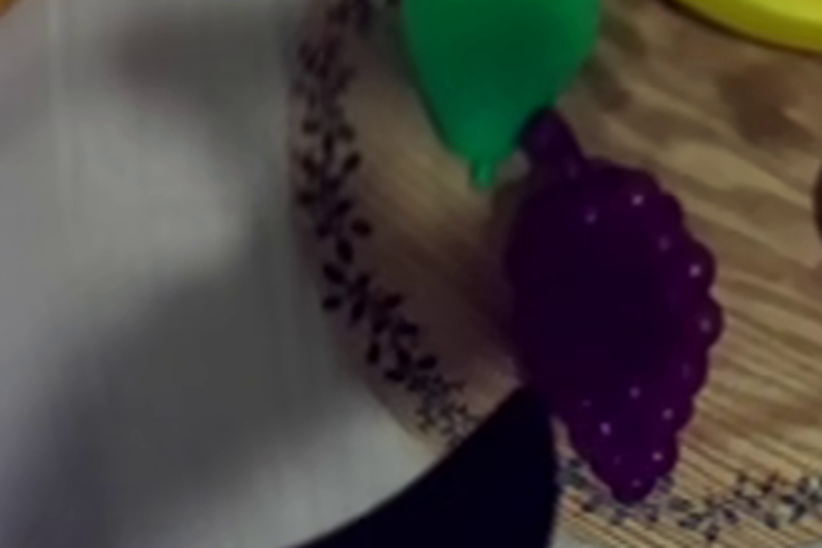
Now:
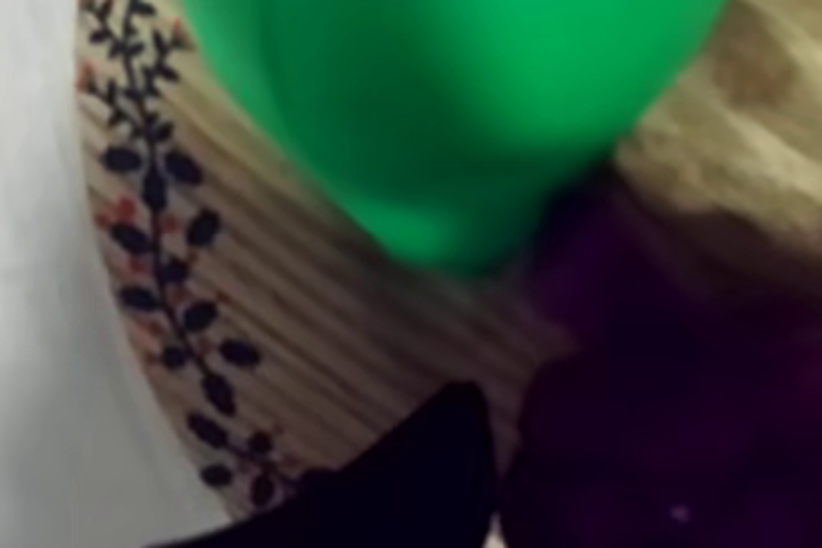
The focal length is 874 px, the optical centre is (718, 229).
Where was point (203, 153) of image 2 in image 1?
[357, 125]
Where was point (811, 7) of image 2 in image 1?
[631, 66]
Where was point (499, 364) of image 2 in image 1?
[492, 237]
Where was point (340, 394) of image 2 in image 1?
[410, 252]
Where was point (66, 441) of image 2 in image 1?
[217, 312]
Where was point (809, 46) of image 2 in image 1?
[631, 83]
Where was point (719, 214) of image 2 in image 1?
[595, 160]
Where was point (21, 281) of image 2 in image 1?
[215, 206]
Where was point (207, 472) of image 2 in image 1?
[325, 303]
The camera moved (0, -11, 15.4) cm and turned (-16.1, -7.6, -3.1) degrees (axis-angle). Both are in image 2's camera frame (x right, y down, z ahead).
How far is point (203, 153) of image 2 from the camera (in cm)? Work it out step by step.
Match in image 1: (357, 125)
Lens distortion: too large to triangulate
Depth ≈ 12.5 cm
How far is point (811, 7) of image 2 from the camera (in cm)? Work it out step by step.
Match in image 1: (631, 66)
Lens distortion: small
Without the rotation = (631, 66) rotated by (16.1, 7.6, 3.1) degrees = (762, -211)
Shift in y = -211 - 7 = -218 px
Pixels from centre = -211 - 229 = -440 px
Depth = (focal length × move down - pixels from centre × move ahead) / shift = (874 × (-11) - (-440) × 15.4) / (-218) = (-9614 - (-6776)) / (-218) = -2838 / (-218) = 13.0 cm
